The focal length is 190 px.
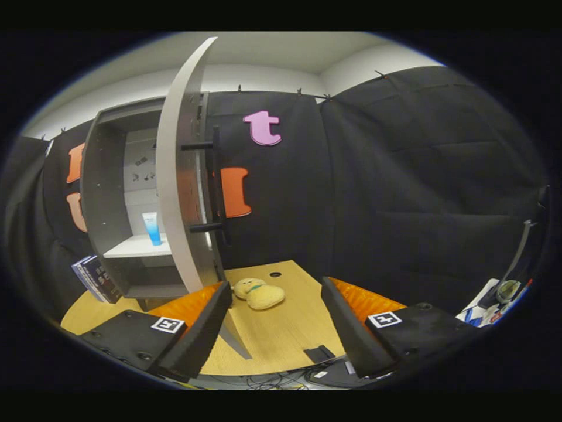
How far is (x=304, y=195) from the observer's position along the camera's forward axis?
3.571ft

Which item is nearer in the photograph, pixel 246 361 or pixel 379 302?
pixel 379 302

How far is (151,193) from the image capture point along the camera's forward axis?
66.3 cm

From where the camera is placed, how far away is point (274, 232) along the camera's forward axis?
105.9cm

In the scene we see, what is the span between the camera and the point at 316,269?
1.147m

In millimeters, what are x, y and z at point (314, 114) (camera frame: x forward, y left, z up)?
(1056, -217, 697)

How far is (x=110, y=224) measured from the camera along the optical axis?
18.88 inches

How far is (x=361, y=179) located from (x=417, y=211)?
15.13 inches

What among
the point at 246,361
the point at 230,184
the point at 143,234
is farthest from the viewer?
the point at 230,184

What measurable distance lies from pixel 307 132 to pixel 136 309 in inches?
54.51

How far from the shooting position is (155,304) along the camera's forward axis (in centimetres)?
56.5

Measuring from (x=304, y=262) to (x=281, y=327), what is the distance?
0.627 m

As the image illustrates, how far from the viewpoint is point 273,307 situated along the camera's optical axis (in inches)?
24.79

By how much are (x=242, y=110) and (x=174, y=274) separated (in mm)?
1048

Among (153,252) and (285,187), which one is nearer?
(153,252)

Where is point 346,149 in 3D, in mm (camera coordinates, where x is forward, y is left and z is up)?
(1039, -391, 421)

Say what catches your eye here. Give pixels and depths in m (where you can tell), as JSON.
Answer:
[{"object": "grey cabinet", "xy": [108, 193]}, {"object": "white shelf", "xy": [137, 248], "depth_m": 0.493}, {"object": "blue tube", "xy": [152, 228], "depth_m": 0.506}, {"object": "black bar handle", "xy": [216, 181]}, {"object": "wooden table", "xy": [284, 343], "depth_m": 0.442}, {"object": "yellow plush toy", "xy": [259, 293], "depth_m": 0.643}]

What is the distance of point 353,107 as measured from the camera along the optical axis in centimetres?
94.1
